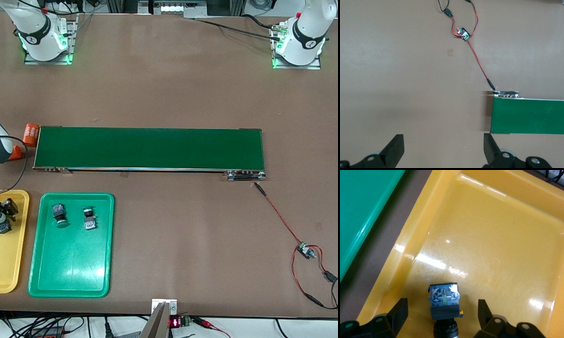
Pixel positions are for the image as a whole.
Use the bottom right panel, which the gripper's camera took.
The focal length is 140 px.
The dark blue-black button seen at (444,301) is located 1.0 centimetres from the end effector's fingertips.
